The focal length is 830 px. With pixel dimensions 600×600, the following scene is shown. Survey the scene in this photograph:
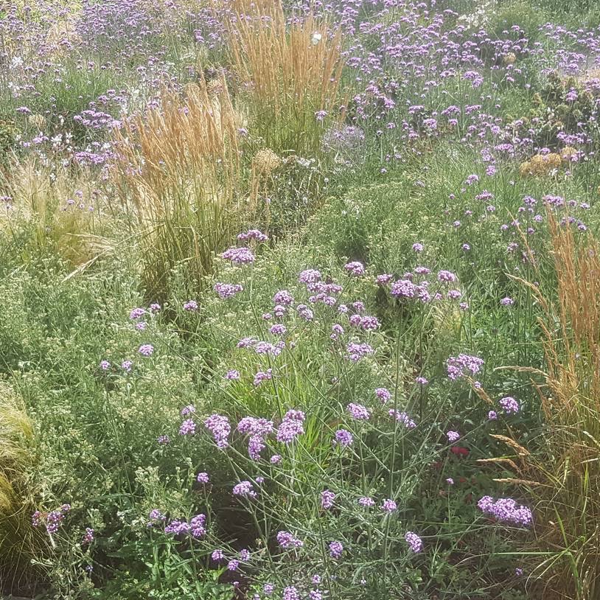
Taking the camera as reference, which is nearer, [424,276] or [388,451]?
[388,451]

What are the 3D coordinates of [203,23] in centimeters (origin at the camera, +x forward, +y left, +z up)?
(883, 104, 297)

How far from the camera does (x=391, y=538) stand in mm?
2288

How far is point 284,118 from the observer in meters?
5.51

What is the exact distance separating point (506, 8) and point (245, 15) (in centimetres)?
401

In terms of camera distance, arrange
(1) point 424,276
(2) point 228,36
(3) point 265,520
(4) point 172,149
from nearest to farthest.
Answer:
(3) point 265,520
(1) point 424,276
(4) point 172,149
(2) point 228,36

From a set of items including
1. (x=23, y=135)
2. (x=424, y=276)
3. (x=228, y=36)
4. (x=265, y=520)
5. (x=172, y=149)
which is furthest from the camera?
(x=228, y=36)

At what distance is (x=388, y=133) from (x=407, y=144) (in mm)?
202

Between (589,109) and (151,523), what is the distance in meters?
4.97

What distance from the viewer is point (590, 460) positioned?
88.9 inches

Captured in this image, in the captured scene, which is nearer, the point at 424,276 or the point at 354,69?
the point at 424,276

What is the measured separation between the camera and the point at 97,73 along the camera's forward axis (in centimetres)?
743

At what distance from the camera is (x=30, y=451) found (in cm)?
284

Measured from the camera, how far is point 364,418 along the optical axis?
101 inches

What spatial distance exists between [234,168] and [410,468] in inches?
103

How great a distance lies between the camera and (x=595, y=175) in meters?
5.00

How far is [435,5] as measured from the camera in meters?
10.7

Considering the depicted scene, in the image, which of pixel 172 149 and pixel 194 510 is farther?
pixel 172 149

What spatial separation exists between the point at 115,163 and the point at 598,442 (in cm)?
338

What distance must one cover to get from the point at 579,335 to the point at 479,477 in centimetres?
72

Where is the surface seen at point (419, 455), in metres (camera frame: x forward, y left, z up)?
(2.48, -0.35, -0.46)

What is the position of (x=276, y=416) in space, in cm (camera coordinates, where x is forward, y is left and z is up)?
(286, 8, -40)

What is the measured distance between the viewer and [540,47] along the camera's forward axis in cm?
760
